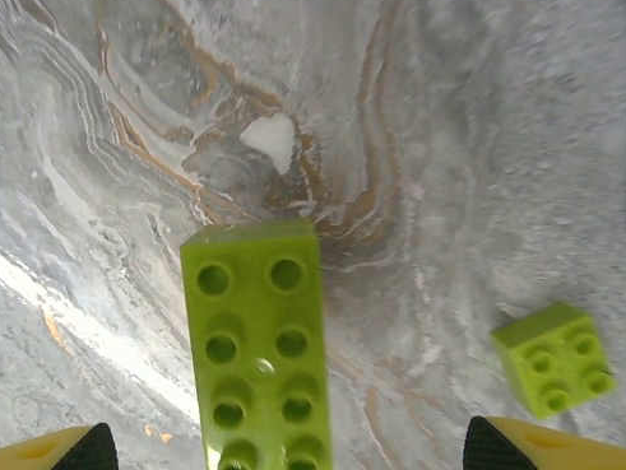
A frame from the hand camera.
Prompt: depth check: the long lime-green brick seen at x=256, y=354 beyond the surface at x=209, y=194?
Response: no

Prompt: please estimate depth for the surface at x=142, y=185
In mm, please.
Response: 183 millimeters

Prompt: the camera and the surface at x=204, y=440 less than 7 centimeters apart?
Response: no

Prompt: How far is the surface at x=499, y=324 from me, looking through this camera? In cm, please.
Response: 20.0 centimeters

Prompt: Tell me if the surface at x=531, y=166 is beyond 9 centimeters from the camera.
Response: yes

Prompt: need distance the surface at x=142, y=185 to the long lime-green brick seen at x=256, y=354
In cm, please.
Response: 9.7 centimeters

